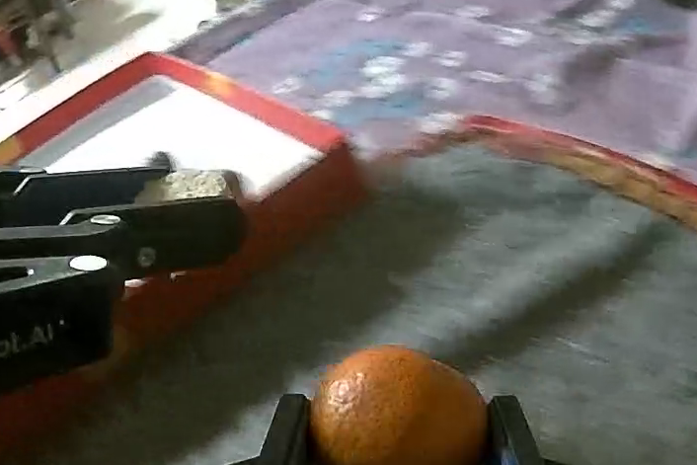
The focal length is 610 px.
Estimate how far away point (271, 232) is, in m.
0.248
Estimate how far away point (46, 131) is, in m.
0.394
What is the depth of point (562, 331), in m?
0.203
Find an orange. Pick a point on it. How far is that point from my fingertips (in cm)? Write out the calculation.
Where the fingertips would meet: at (394, 428), depth ≈ 12.9 cm
Orange: at (395, 421), depth ≈ 10.2 cm
Forward = object depth − fingertip depth = 10.2 − 12.9 = -2.7 cm
Right of the fingertips ≈ 0.0 cm
Down from the fingertips ≈ -0.9 cm
Distance = √(forward² + right² + down²) = √((-2.7)² + 0.0² + (-0.9)²) = 2.8 cm
